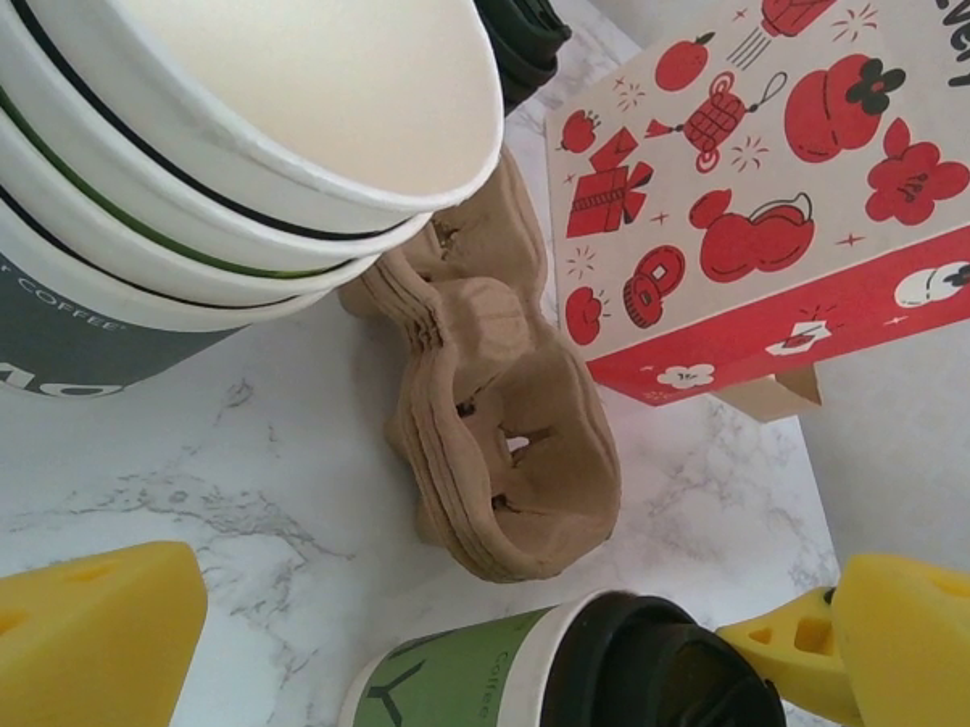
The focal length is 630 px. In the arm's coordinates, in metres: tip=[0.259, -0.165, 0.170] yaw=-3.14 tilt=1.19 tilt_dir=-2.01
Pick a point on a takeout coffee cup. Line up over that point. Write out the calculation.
Takeout coffee cup: pixel (460, 702)
Spot straight below the gripper: (141, 637)
Error right in the picture: about 0.068 m
Error up in the picture: about -0.015 m
Picture right, in the arm's axes = (cos(yaw), sin(yaw)) = (cos(-3.14), sin(-3.14)) = (-1.000, -0.002)
Picture up, in the arm's axes = (-sin(yaw), cos(yaw)) = (0.002, -1.000)
Move = error right * picture right + error up * picture up = 0.068 * (-1.000, -0.002) + (-0.015) * (0.002, -1.000) = (-0.068, 0.015) m
Target = tip + move = (0.259, -0.165) + (-0.068, 0.015) = (0.191, -0.150) m
Length of the move = sqrt((-0.068)^2 + 0.015^2) = 0.070 m
Lined up already (within 0.02 m)? 0.070 >= 0.02, so no
